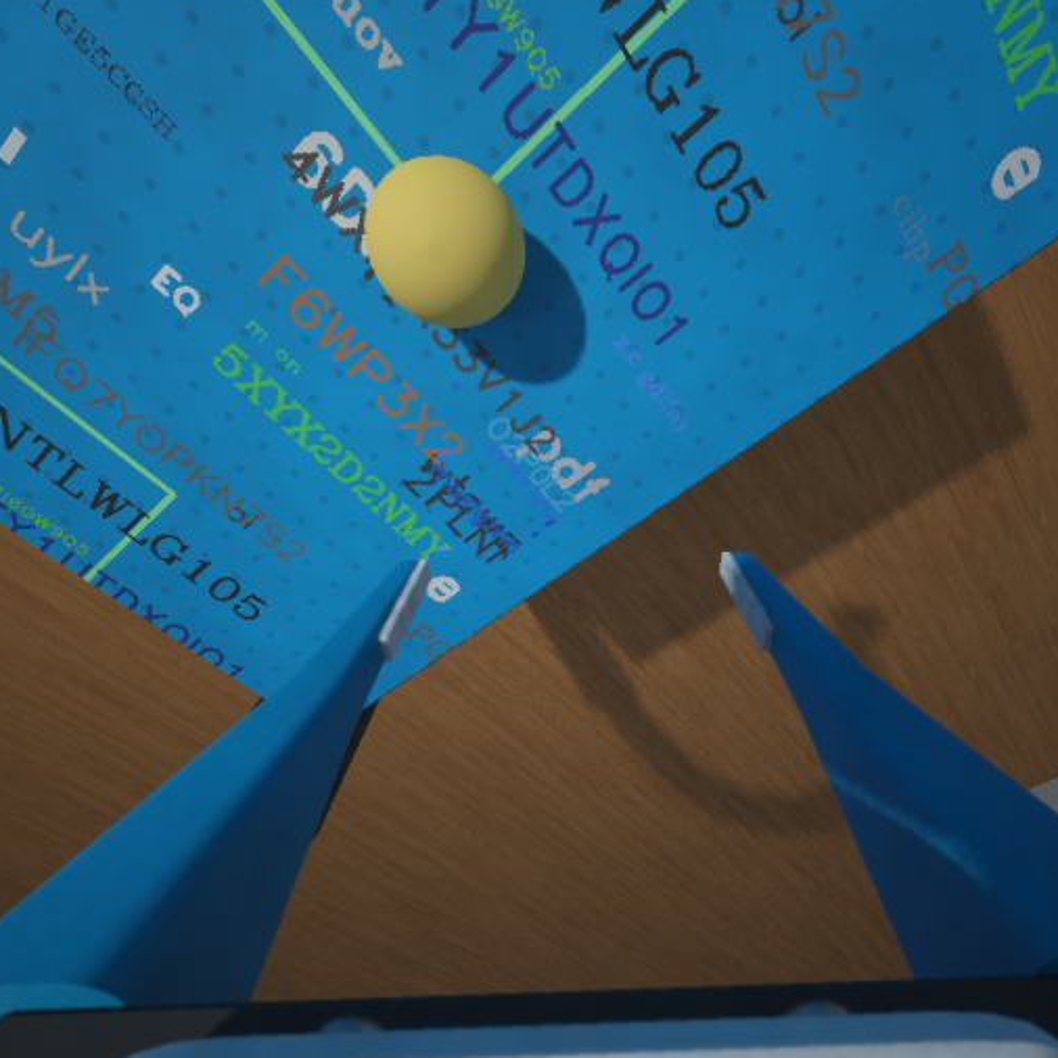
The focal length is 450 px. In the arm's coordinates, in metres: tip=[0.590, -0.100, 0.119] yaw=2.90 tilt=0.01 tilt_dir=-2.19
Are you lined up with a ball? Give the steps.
Ball: at (444, 241)
Where the gripper would land: (572, 435)
Offset right in the picture ~ -0.039 m
Offset up in the picture ~ 0.083 m
Picture right, in the arm's axes = (cos(yaw), sin(yaw)) = (cos(2.90), sin(2.90)) = (-0.971, 0.239)
Picture up, in the arm's axes = (-sin(yaw), cos(yaw)) = (-0.239, -0.971)
Move = offset right * picture right + offset up * picture up = -0.039 * (-0.971, 0.239) + 0.083 * (-0.239, -0.971) = (0.018, -0.090) m
New position = tip + move = (0.590, -0.100) + (0.018, -0.090) = (0.608, -0.190) m
Length of the move = sqrt(0.018**2 + (-0.090)**2) = 0.092 m
Lined up (within 0.02 m)? 0.092 >= 0.02, so no
